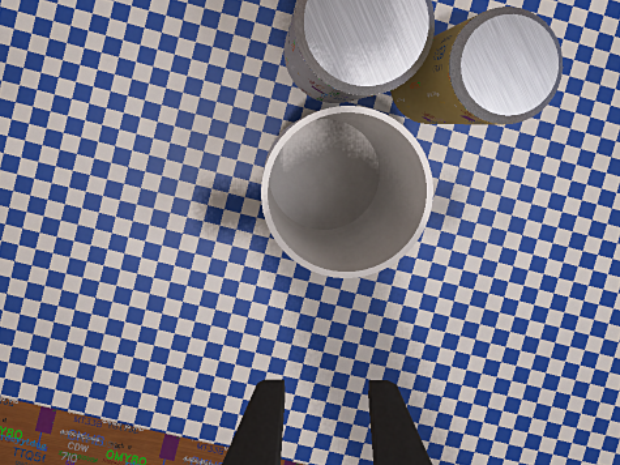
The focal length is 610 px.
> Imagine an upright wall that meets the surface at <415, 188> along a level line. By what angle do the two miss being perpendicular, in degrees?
89
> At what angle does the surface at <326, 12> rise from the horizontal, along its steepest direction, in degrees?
0
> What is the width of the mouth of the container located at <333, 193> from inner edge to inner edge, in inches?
3.1
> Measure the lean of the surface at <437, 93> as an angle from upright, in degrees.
0
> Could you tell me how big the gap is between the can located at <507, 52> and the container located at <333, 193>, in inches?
0.9
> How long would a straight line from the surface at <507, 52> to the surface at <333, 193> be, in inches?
6.4
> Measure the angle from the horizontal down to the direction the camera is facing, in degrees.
79
